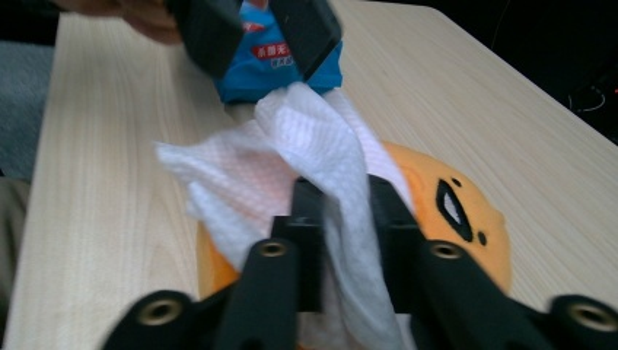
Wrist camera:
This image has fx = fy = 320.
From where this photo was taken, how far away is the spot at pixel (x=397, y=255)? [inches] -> 2.9 in
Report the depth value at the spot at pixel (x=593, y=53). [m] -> 1.277 m
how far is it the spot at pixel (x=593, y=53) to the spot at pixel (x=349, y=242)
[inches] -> 68.3 in
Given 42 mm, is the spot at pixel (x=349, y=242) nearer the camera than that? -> no
